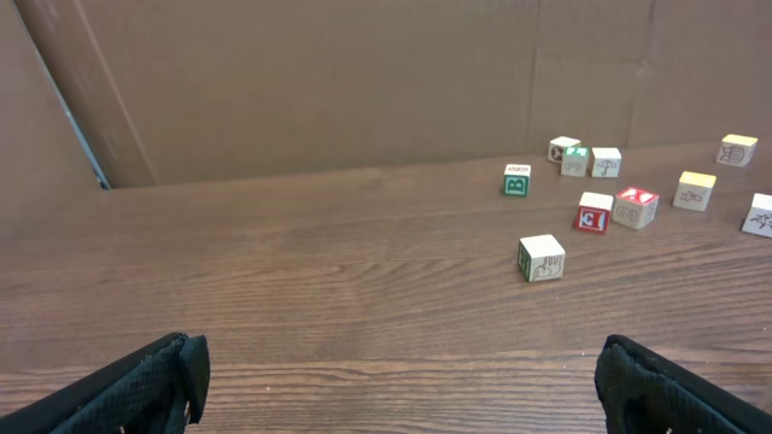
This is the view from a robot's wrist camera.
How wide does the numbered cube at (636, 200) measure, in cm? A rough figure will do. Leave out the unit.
4
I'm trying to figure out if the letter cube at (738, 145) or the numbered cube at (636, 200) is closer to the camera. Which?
numbered cube
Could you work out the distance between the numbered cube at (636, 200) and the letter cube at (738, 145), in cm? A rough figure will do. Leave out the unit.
22
